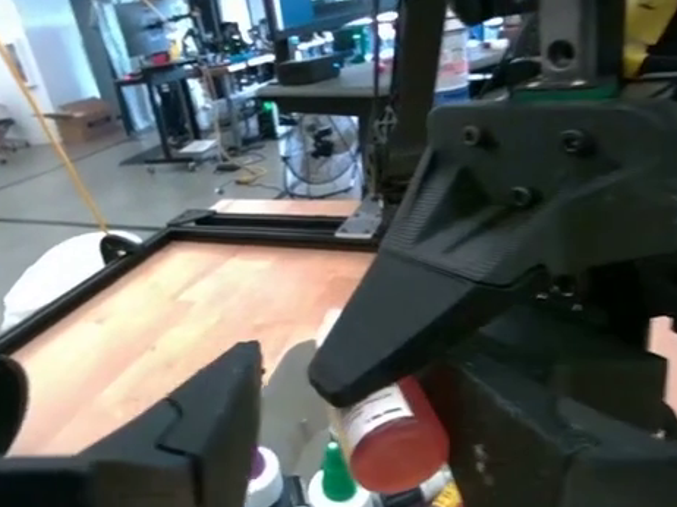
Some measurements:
- distance from camera to the red food coloring bottle? Use a full sentence.
- The z-distance from the camera to the red food coloring bottle is 8.6cm.
- Is the red food coloring bottle's width bigger than 2.9cm? Answer yes or no.
- No.
